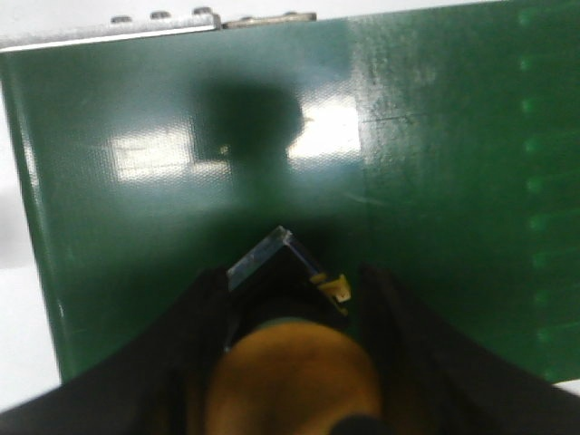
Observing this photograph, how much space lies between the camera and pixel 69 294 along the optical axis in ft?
0.536

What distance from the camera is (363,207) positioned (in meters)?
0.165

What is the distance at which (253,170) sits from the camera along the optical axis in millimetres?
161

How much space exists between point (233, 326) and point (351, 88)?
9.1 centimetres

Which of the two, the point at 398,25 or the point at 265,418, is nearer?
the point at 265,418

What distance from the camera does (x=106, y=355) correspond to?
167 mm

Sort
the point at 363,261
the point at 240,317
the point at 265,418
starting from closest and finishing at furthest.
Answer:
the point at 265,418 → the point at 240,317 → the point at 363,261

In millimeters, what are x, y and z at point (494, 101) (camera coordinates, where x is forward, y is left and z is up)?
(163, -74, 35)

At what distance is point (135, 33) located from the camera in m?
0.150

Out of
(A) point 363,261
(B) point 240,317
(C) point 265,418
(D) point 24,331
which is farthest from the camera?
(D) point 24,331

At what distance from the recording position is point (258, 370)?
3.68 inches

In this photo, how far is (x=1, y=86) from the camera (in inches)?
6.04

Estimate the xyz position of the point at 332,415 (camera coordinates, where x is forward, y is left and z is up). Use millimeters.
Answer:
(85, -8, -41)

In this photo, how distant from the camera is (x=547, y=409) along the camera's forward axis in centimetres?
6.2

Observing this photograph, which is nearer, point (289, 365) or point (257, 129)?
point (289, 365)

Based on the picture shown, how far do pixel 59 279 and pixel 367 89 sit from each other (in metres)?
0.131

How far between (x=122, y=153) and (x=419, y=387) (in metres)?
0.123

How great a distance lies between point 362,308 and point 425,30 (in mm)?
100

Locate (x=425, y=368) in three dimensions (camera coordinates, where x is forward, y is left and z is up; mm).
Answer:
(79, -24, -30)

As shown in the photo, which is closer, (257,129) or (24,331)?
(257,129)

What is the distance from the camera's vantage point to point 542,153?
6.56 inches
